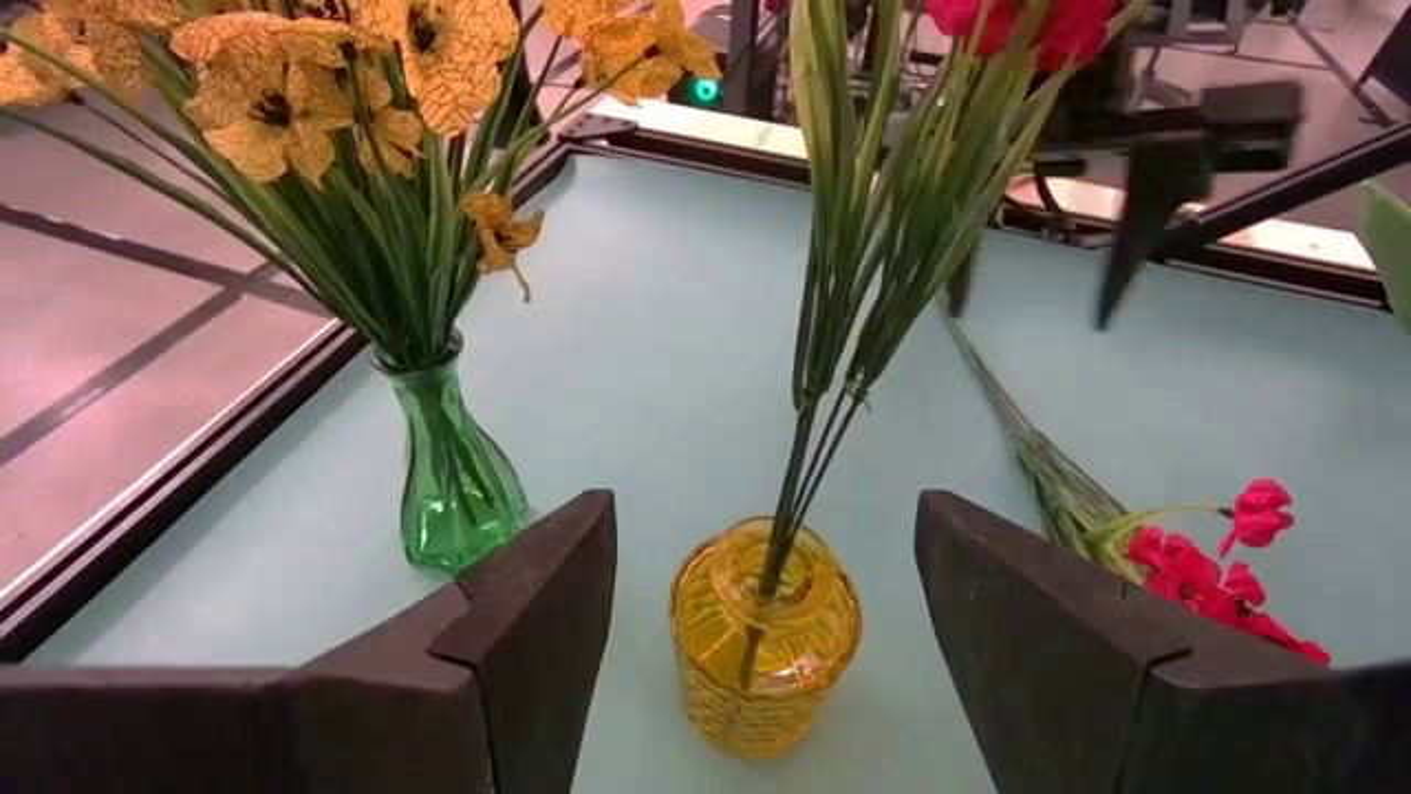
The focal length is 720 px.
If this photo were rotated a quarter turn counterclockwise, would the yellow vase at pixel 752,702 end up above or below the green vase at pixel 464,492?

Above

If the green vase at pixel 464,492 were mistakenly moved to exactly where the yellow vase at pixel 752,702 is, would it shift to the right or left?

Right

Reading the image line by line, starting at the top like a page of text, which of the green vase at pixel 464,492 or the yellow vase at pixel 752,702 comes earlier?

The green vase

